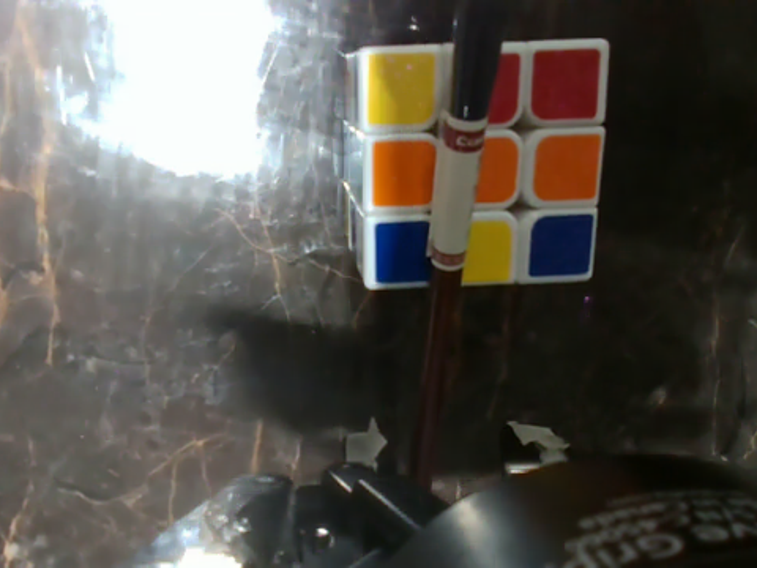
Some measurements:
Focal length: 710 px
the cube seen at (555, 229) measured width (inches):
0.7
